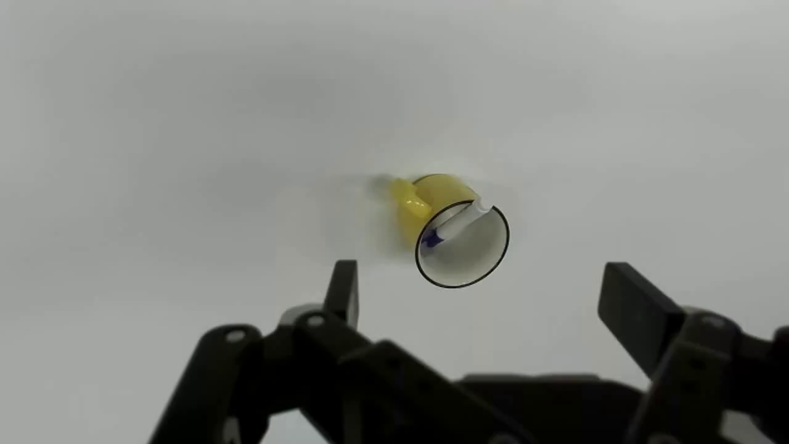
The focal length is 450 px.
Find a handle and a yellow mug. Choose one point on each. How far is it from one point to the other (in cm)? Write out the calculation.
Handle: pixel (404, 189), depth ≈ 42.5 cm
Yellow mug: pixel (456, 263), depth ≈ 47.2 cm
Difference in the image plane ≈ 9.2 cm
Depth difference = 47.2 - 42.5 = 4.7 cm
Total distance = √(difference in the image plane² + depth difference²) = √(9.2² + 4.7²) = 10.3 cm
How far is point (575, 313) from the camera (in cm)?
64.9
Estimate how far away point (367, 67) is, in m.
0.415
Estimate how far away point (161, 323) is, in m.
0.485
